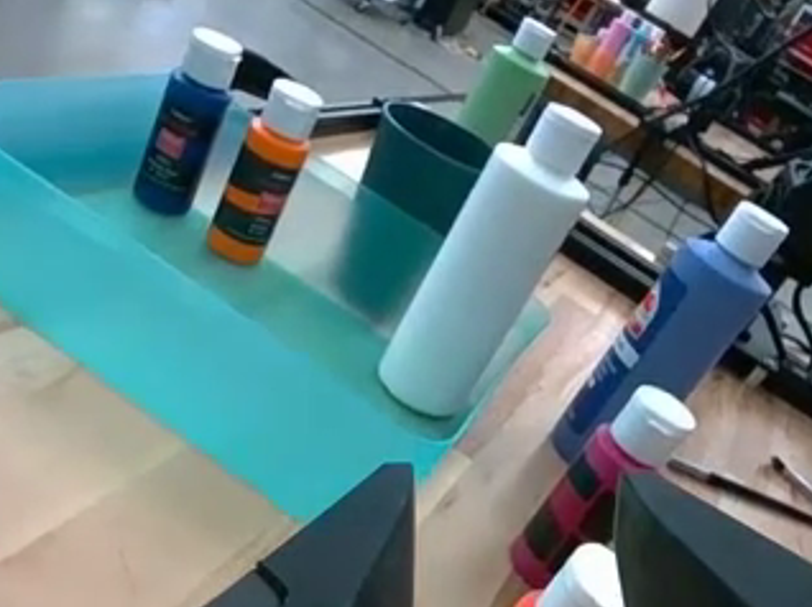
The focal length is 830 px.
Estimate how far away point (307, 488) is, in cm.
32.6
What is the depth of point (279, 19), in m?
4.018
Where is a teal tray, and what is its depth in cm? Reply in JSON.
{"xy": [236, 348], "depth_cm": 31.1}
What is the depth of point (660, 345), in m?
0.439
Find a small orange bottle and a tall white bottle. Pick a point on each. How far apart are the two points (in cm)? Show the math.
Small orange bottle: pixel (274, 149), depth ~ 44.1 cm
Tall white bottle: pixel (524, 205), depth ~ 37.2 cm
Offset in the image plane ~ 13.4 cm
Depth offset = 44.1 - 37.2 = 6.9 cm
Distance = sqrt(offset in the image plane**2 + depth offset**2) = sqrt(13.4**2 + 6.9**2) = 15.1 cm
